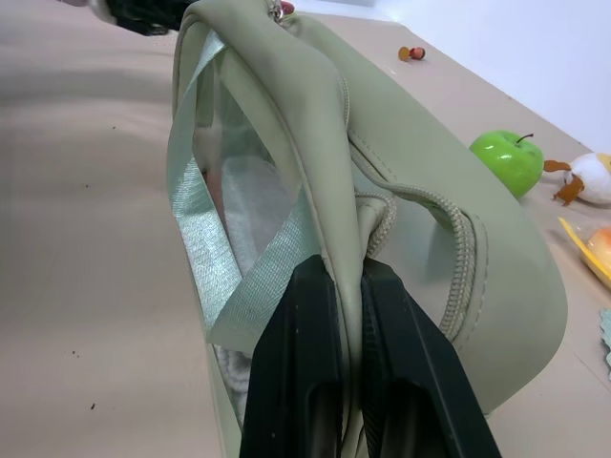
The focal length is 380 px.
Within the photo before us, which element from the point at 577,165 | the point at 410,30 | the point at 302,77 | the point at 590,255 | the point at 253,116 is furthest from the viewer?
the point at 410,30

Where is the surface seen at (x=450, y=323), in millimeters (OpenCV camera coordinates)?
(34, 21, 84)

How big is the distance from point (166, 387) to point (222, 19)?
18.2 centimetres

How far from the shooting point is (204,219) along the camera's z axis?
204mm

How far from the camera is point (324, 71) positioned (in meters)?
0.112

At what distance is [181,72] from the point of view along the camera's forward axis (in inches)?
8.41

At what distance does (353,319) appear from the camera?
0.239 ft

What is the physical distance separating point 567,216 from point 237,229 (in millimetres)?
404

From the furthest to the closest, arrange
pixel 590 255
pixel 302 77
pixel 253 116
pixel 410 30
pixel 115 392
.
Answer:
pixel 410 30, pixel 590 255, pixel 115 392, pixel 253 116, pixel 302 77

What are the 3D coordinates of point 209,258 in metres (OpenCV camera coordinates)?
(-0.046, 0.015, 0.193)

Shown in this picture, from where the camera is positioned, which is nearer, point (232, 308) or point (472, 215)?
point (472, 215)

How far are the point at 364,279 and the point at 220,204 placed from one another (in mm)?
143

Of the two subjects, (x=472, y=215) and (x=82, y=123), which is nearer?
(x=472, y=215)

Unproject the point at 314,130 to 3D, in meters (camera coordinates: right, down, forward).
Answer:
(0.004, -0.026, 0.100)

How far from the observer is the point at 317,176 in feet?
0.306

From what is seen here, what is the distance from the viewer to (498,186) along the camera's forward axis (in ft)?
0.350

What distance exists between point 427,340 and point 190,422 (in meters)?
0.166

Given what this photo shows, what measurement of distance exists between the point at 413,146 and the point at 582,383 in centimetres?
25.6

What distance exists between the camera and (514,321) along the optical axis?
89mm

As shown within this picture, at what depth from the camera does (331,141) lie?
0.320ft

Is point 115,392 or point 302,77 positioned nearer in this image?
point 302,77

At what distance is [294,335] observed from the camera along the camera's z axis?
0.064 m

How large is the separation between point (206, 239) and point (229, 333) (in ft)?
0.267
